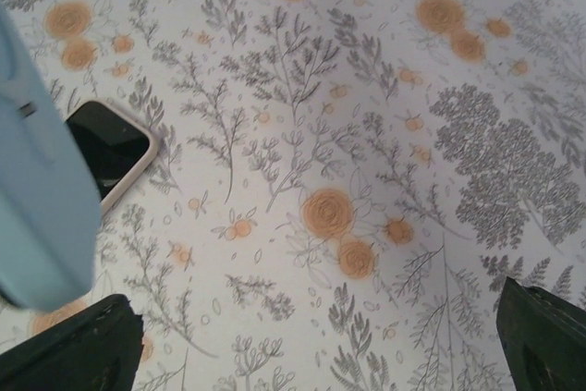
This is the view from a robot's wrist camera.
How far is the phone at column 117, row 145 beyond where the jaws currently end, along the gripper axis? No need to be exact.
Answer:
about 21 centimeters
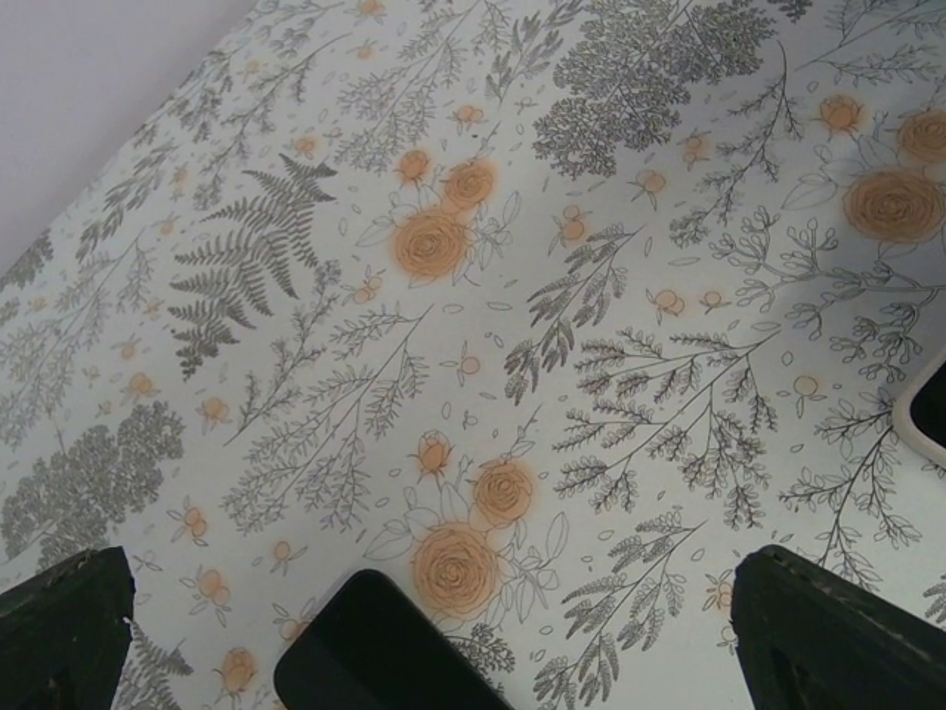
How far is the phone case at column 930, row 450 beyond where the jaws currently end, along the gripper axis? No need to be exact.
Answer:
about 14 centimeters
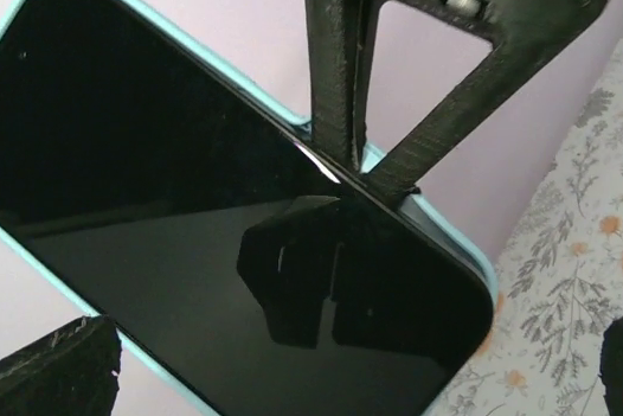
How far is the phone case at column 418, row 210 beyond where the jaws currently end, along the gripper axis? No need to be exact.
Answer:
about 4 centimeters
